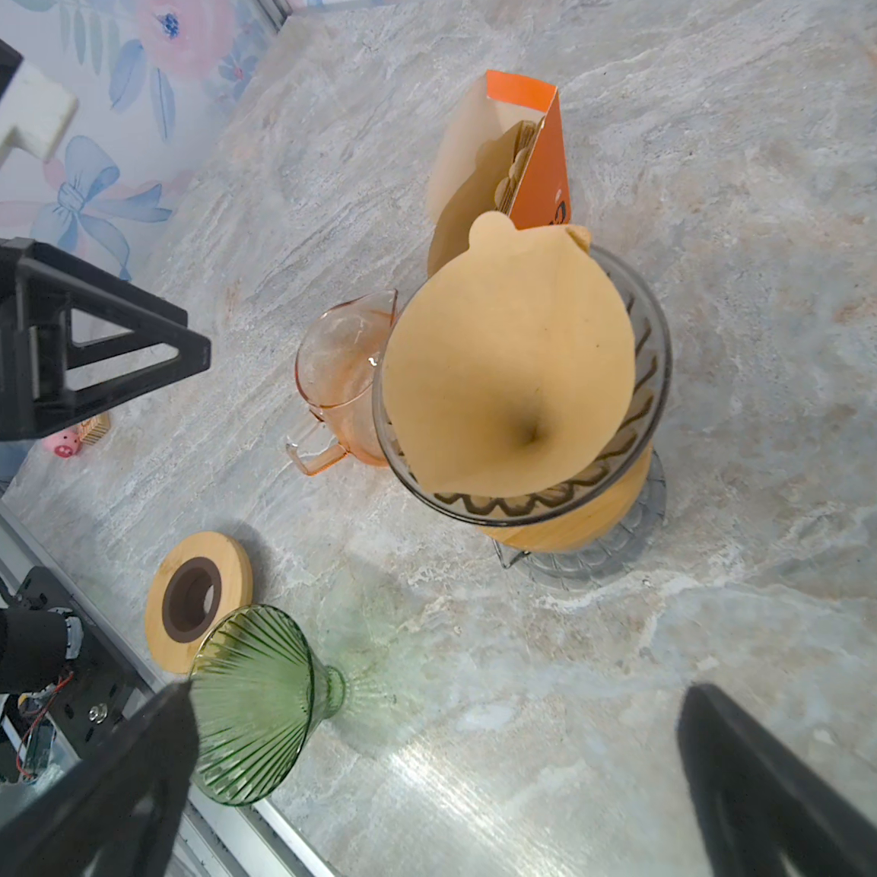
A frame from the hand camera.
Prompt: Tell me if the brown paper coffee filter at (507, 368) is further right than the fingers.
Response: Yep

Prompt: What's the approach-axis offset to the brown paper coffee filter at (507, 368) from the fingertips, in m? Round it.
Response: 0.15 m

